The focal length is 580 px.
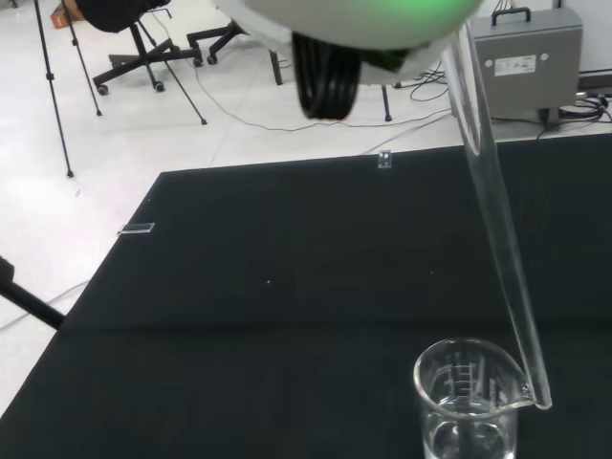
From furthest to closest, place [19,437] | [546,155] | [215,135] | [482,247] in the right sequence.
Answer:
1. [215,135]
2. [546,155]
3. [482,247]
4. [19,437]

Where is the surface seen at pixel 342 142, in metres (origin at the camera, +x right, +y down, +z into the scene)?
(0.143, -0.373, 2.456)

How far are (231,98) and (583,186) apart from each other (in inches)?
98.64

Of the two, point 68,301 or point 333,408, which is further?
point 68,301

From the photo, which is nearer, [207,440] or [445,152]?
[207,440]

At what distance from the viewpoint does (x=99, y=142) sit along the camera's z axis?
285.4 centimetres

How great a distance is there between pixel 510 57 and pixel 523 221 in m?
1.623

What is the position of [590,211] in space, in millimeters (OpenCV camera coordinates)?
(315, -21, 660)

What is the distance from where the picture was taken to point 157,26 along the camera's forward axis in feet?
12.851

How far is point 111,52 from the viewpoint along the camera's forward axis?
389.4 cm

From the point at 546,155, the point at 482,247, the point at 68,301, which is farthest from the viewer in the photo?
the point at 68,301

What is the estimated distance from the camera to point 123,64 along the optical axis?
3427mm

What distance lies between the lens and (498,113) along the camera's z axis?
7.349 ft

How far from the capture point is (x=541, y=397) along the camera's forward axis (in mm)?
364

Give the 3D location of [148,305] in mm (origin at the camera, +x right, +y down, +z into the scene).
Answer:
(-178, 84, 653)

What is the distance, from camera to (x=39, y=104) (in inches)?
133.12

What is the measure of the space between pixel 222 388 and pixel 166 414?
53mm

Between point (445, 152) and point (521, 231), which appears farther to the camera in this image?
point (445, 152)

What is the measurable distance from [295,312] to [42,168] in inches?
97.16

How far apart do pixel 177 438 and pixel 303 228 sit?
0.306 meters

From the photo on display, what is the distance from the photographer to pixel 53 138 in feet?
9.775

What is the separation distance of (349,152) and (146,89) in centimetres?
151.7

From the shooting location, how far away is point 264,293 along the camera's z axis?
0.638 m
